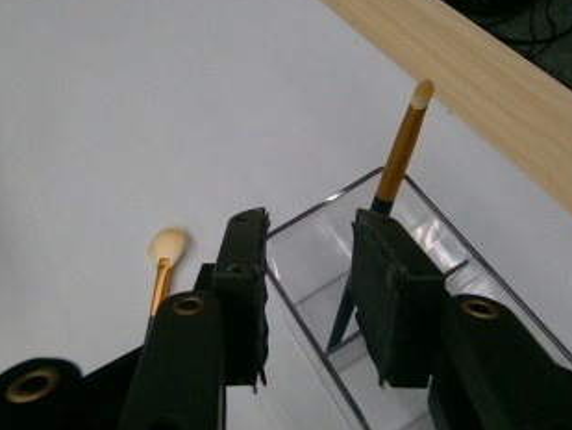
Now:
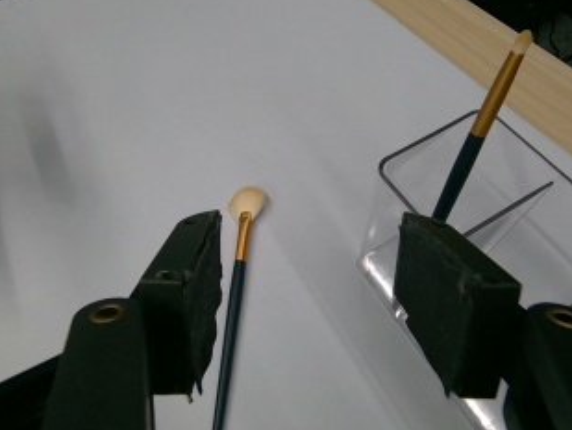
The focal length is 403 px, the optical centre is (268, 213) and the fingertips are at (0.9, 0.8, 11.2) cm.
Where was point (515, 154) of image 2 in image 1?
[424, 223]
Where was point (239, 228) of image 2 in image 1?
[157, 277]
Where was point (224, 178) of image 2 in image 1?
[143, 228]
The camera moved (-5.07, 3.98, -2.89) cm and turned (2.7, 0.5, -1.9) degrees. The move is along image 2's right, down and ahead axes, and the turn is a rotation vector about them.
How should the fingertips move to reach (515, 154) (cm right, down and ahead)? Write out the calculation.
In image 1: (424, 223)
Lens distortion: small
Corrected for the turn = (424, 223) rotated by (-2.7, -0.5, 1.9) degrees = (420, 247)
Disparity in x = 420 − 515 = -95 px
Pixels from centre = 420 − 268 = 152 px
Depth = (focal length × move right − pixels from centre × move ahead) / disparity = (403 × (-5.07) − 152 × (-2.89)) / (-95) = (-2043.21 − (-439.28)) / (-95) = -1603.93 / (-95) = 16.9 cm
Right of the camera = (x − centre x) × depth / focal length = (515 − 268) × 16.9 / 403 = 10.4 cm
Down from the camera = (y − centre y) × depth / focal length = (154 − 213) × 16.9 / 403 = -2.5 cm
From the fingertips = (right, down, depth) − fingertips = (10.4, -2.5, 16.9) − (0.9, 0.8, 11.2) = (9.5, -3.3, 5.7) cm
Is that point where the fingertips would close? no
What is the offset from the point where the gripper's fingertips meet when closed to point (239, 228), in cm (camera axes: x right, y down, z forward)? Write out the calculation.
In image 1: (157, 277)
Lens distortion: small
Corrected for the turn = (157, 277) rotated by (-2.7, -0.5, 1.9) degrees = (150, 293)
Disparity in x = 150 − 239 = -89 px
Pixels from centre = 150 − 268 = -118 px
Depth = (focal length × move right − pixels from centre × move ahead) / disparity = (403 × (-5.07) − (-118) × (-2.89)) / (-89) = (-2043.21 − 341.02) / (-89) = -2384.23 / (-89) = 26.8 cm
Right of the camera = (x − centre x) × depth / focal length = (239 − 268) × 26.8 / 403 = -1.9 cm
Down from the camera = (y − centre y) × depth / focal length = (228 − 213) × 26.8 / 403 = 1.0 cm
From the fingertips = (right, down, depth) − fingertips = (-1.9, 1.0, 26.8) − (0.9, 0.8, 11.2) = (-2.8, 0.2, 15.6) cm
Is that point where the fingertips would close? no
